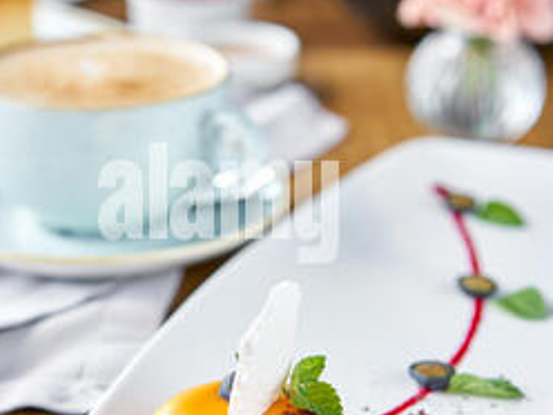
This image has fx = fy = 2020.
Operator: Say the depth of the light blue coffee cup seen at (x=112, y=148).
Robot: 815 millimetres.
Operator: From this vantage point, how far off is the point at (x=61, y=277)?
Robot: 823 millimetres.
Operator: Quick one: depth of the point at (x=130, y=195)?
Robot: 826 millimetres.
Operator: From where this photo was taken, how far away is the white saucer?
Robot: 831 millimetres.
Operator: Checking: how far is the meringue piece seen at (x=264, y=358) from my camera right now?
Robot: 664 millimetres.
